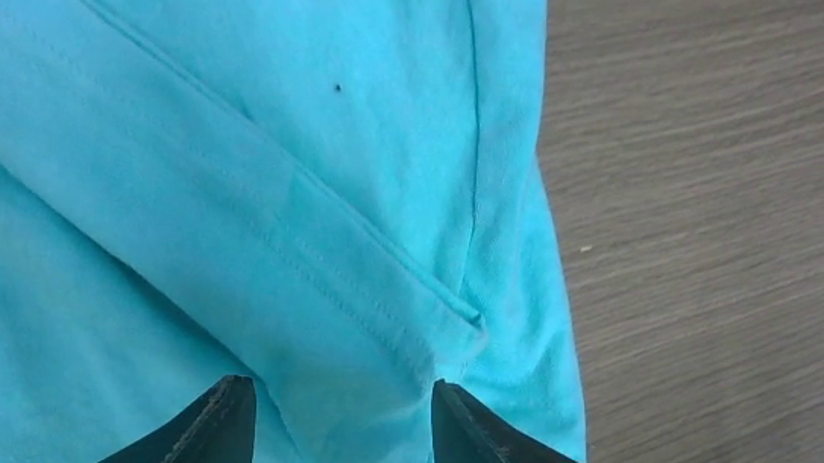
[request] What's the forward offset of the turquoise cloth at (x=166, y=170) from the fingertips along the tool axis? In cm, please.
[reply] 4.0
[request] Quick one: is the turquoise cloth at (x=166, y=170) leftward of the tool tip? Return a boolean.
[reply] true
